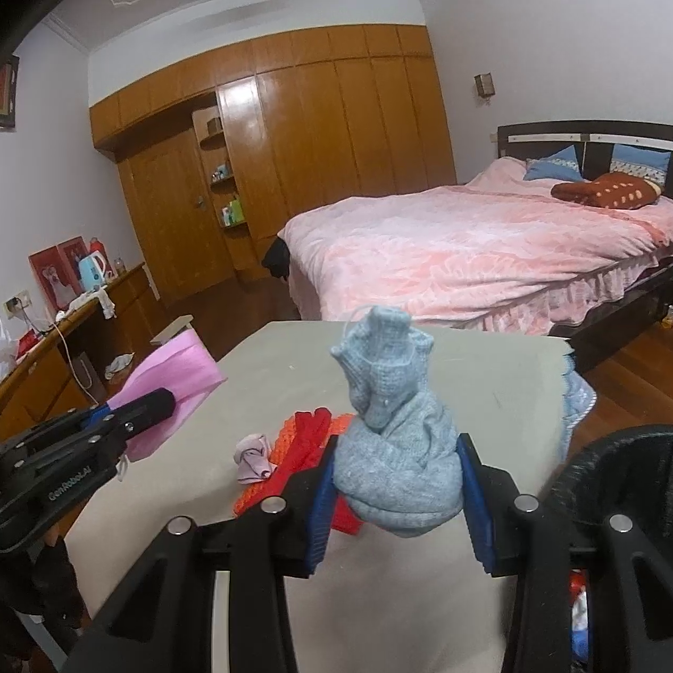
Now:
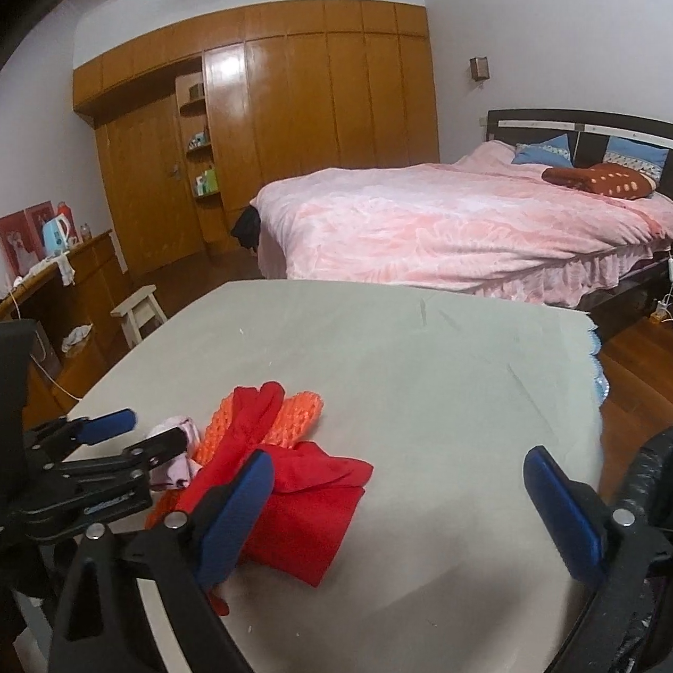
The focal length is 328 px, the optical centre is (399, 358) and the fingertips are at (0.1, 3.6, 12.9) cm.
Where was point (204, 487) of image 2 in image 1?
[283, 476]
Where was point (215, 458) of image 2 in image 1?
[286, 460]
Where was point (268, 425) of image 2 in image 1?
[322, 439]
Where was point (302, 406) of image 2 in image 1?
[345, 424]
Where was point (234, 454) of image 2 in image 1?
[302, 456]
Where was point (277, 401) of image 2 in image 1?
[327, 421]
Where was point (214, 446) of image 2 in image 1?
[283, 453]
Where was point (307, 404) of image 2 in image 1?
[348, 422]
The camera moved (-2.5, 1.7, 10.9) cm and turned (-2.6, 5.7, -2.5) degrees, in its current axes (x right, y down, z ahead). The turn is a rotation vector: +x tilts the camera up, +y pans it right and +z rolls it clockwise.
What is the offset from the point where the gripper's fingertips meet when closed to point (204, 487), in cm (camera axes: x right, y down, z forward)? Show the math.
Match in image 1: (283, 476)
Lens distortion: too large to triangulate
Depth by eye ≈ 14.1 cm
Right of the camera ≈ -10.3 cm
Down from the camera ≈ 6.8 cm
From the fingertips = (right, down, depth) - fingertips = (-10.3, 6.8, 14.1) - (0.1, 3.6, 12.9) = (-10.4, 3.2, 1.2) cm
Between the fingers? no
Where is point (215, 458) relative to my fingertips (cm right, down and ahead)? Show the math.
Match in image 1: (286, 460)
Lens distortion: too large to triangulate
Depth by eye ≈ 15.5 cm
Right of the camera ≈ -10.2 cm
Down from the camera ≈ 5.5 cm
From the fingertips = (right, down, depth) - fingertips = (-10.2, 5.5, 15.5) - (0.1, 3.6, 12.9) = (-10.3, 1.9, 2.6) cm
Between the fingers? no
